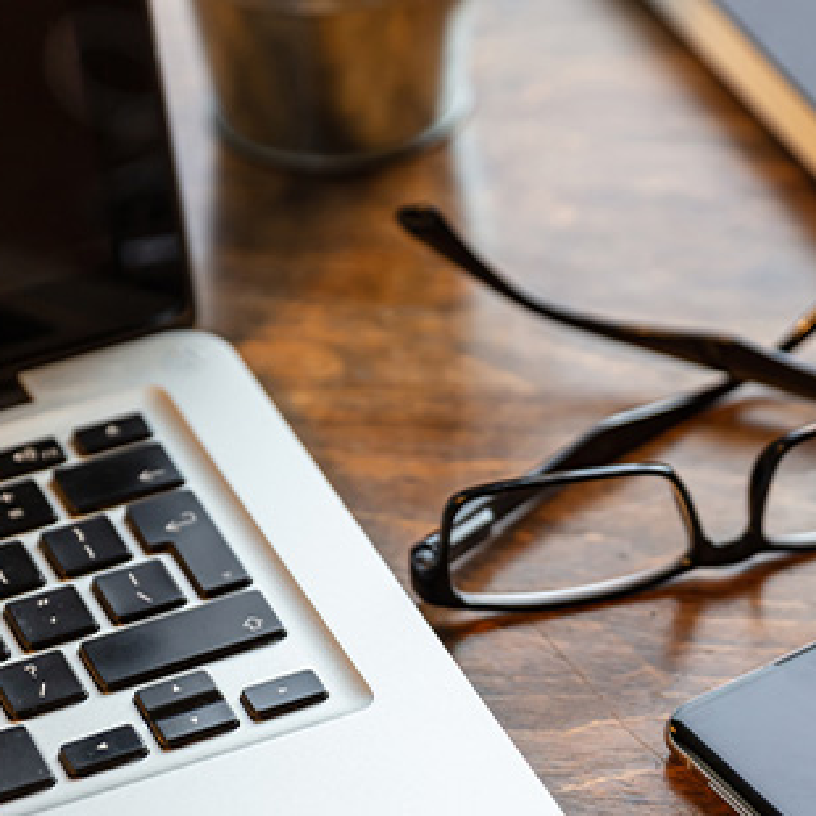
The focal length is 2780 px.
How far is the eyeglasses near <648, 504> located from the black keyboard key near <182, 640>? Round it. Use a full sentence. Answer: The 3D distance between the eyeglasses near <648, 504> and the black keyboard key near <182, 640> comes to 5 inches.
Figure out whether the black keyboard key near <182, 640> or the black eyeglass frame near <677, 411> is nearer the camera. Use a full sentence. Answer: Comparing how far the black eyeglass frame near <677, 411> and the black keyboard key near <182, 640> are from the camera, the nearer is the black keyboard key.
